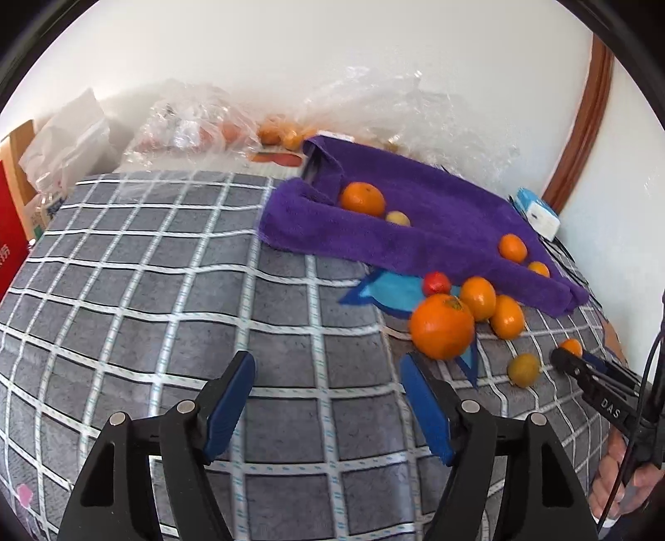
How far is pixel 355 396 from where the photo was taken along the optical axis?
122 millimetres

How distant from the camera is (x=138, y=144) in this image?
0.652ft

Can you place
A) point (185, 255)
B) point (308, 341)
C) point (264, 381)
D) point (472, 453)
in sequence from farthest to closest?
point (185, 255) > point (308, 341) > point (264, 381) > point (472, 453)

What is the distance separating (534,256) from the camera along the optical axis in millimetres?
265

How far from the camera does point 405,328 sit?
0.161 metres

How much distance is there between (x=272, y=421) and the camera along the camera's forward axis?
0.343 ft

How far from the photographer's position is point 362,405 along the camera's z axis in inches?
4.69

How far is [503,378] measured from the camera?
0.483 ft

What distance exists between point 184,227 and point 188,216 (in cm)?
1.5

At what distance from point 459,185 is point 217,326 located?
374mm

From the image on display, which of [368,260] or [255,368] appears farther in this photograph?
[368,260]

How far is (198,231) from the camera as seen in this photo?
180mm

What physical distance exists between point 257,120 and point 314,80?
0.165m

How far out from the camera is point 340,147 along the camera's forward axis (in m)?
0.303

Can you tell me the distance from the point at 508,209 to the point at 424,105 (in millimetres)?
236

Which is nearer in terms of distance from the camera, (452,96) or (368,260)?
(368,260)

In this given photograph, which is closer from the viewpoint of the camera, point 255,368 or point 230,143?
point 255,368

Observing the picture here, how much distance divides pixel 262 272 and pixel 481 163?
1.536 feet

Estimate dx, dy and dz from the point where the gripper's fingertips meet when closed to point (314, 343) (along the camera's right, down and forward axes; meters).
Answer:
(-0.008, -0.005, 0.008)

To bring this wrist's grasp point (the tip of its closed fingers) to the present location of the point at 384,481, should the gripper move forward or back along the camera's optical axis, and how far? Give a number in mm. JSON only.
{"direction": "back", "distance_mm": 39}

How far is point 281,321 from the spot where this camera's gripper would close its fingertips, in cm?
3.4

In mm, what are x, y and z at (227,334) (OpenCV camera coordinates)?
(-54, 24, 128)

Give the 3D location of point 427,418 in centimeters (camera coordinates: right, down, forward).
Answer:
(3.5, 4.6, 7.9)

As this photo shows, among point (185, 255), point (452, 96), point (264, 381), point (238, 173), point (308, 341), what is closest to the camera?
point (264, 381)

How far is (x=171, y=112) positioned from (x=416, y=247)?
0.338m

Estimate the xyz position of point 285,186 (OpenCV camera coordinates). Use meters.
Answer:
(-0.032, -0.077, 0.178)

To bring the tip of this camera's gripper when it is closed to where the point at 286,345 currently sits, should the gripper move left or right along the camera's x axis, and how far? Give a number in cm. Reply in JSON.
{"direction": "left", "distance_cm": 2.2}
